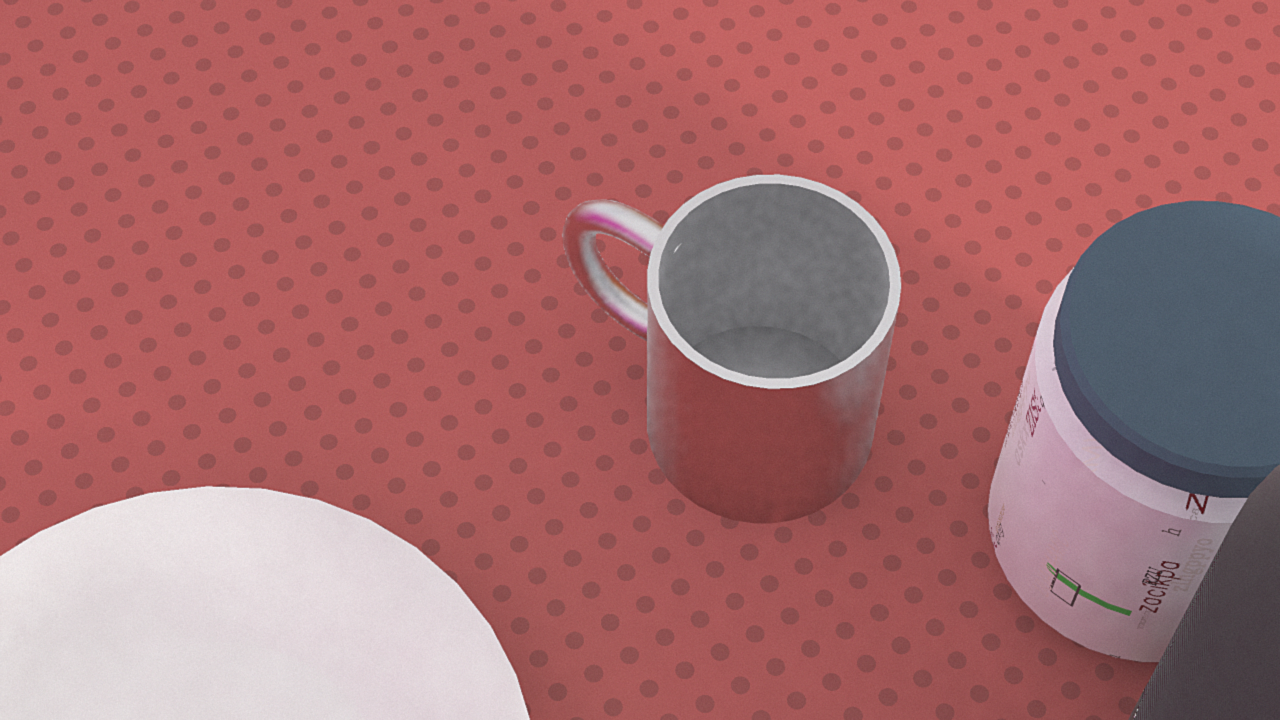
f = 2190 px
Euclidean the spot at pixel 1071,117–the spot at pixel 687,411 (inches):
7.9
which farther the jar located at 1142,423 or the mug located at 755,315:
mug
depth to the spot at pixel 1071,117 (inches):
28.7
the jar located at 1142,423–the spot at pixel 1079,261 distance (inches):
2.0
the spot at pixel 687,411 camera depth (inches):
24.2
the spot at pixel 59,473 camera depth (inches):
26.1
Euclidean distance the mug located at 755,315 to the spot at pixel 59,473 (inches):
8.6
